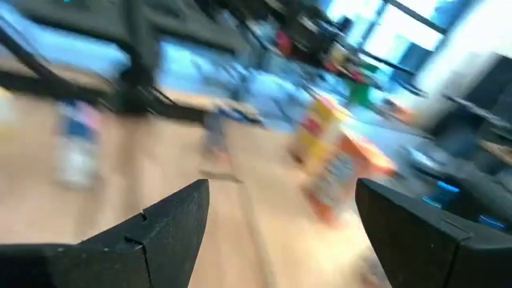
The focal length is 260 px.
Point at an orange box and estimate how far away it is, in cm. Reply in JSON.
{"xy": [358, 161], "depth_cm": 33.7}
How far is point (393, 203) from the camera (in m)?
0.081
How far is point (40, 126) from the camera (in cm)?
50.7
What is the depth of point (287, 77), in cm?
383.0
